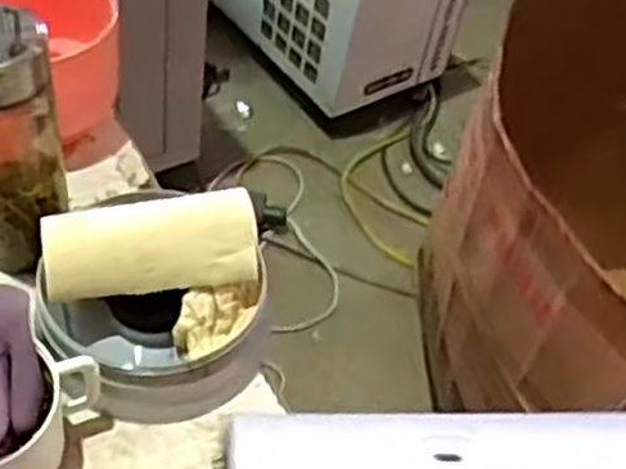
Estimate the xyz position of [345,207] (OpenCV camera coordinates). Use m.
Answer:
(0.056, -0.049, 1.727)

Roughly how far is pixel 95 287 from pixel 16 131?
0.116 meters

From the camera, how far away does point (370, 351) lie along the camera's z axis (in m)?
1.537

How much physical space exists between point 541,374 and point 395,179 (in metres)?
0.851

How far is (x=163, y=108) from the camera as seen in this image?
1.511m

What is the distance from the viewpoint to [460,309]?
3.820ft

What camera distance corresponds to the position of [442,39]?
181.0 centimetres

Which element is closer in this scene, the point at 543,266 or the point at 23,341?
the point at 23,341

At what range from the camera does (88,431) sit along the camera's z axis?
0.588 m

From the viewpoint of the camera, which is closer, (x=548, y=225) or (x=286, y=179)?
(x=548, y=225)

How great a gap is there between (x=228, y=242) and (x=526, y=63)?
43.07 inches

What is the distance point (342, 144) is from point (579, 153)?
452mm

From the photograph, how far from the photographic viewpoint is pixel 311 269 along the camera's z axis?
5.231ft

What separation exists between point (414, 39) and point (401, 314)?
0.548 meters

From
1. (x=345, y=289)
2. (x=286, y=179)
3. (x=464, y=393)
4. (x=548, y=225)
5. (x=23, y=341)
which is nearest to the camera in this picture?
(x=23, y=341)

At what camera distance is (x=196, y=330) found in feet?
1.950

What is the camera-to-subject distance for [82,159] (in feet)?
2.544

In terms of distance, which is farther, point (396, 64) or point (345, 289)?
point (396, 64)

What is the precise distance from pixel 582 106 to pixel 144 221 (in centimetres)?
110.8

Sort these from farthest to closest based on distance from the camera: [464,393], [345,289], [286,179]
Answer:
[286,179] > [345,289] > [464,393]

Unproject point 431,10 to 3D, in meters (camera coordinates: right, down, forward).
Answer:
(0.212, -0.413, 1.746)

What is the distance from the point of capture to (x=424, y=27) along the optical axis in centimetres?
176.6

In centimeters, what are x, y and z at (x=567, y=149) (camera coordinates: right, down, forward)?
(41.9, -13.9, 160.3)
